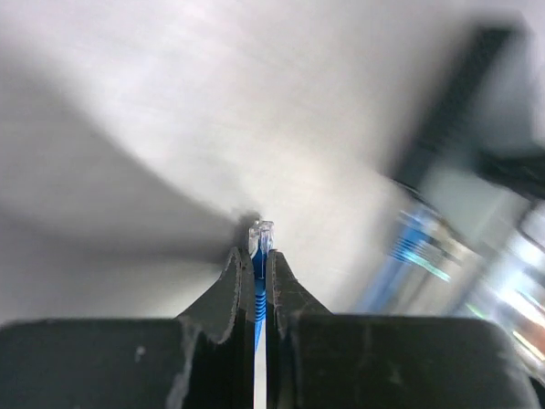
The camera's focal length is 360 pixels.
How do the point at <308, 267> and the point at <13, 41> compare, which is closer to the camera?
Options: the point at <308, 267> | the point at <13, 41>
the point at <13, 41>
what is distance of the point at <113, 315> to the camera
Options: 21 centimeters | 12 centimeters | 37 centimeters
12 centimeters
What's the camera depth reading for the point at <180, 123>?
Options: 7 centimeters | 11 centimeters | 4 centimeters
11 centimeters
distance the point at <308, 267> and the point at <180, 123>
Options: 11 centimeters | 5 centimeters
11 centimeters
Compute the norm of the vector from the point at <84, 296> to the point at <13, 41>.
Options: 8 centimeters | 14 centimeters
8 centimeters
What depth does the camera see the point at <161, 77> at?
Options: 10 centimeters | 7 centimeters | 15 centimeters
10 centimeters
